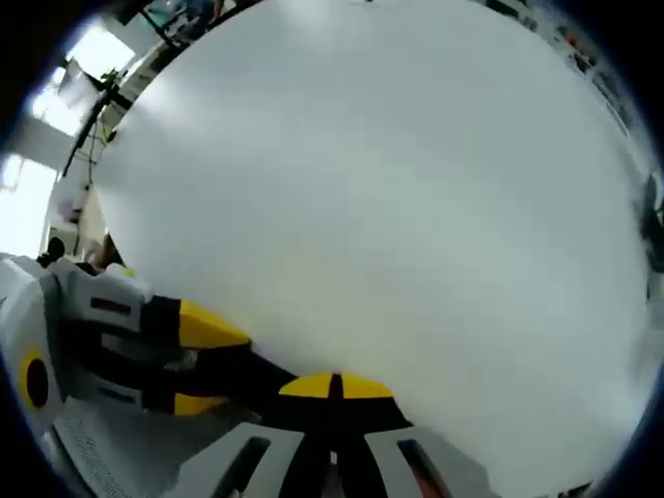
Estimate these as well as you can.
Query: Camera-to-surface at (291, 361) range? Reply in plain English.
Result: Estimated at 13 cm.
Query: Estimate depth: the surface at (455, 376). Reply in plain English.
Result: I'd say 11 cm.
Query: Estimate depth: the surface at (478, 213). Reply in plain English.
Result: About 12 cm from the camera.
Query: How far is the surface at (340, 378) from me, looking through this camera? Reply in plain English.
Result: The depth is 10 cm.
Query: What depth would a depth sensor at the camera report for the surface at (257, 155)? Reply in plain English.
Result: That's 15 cm.
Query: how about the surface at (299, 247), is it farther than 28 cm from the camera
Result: nope
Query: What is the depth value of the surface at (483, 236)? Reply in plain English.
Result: 12 cm, roughly.
